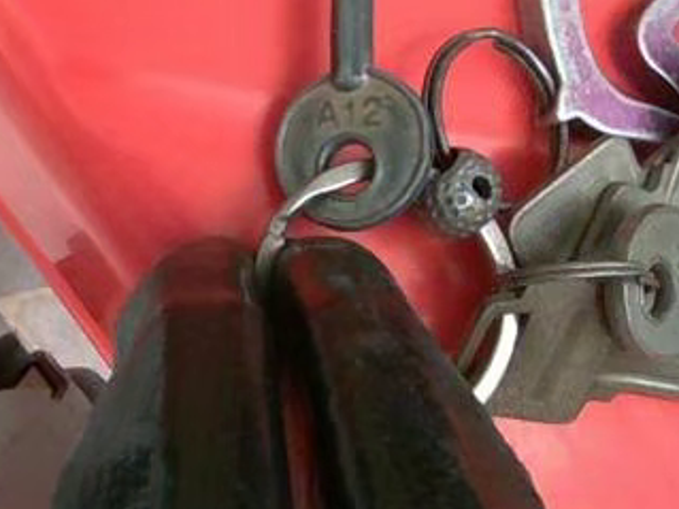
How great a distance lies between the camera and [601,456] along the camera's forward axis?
0.407ft

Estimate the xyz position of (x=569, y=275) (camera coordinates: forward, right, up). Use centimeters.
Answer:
(11.4, 2.9, -0.2)

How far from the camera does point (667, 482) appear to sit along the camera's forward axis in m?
0.129

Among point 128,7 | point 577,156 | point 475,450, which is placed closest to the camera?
point 475,450

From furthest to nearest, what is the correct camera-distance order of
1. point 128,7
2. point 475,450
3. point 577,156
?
point 577,156
point 128,7
point 475,450

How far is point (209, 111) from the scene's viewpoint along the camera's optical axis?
0.105 metres

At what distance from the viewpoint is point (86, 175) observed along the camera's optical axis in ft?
0.332

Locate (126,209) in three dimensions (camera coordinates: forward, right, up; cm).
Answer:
(10.3, -2.6, 0.6)

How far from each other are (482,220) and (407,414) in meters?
0.052

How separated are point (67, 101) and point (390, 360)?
0.052m

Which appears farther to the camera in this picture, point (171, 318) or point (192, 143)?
point (192, 143)

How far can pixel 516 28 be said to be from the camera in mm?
126

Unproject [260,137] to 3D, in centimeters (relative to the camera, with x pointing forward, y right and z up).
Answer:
(10.9, -1.0, 1.5)

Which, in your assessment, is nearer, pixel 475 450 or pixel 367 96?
pixel 475 450

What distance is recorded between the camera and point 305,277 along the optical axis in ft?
0.272

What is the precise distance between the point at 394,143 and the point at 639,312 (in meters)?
0.038

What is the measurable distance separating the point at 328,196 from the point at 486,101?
0.028m

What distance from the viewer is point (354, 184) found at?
110 millimetres

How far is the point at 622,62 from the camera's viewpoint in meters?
0.138

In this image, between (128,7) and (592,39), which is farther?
(592,39)

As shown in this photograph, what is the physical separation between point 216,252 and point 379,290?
17mm

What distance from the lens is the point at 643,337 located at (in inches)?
4.59

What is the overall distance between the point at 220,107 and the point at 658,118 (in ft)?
0.215
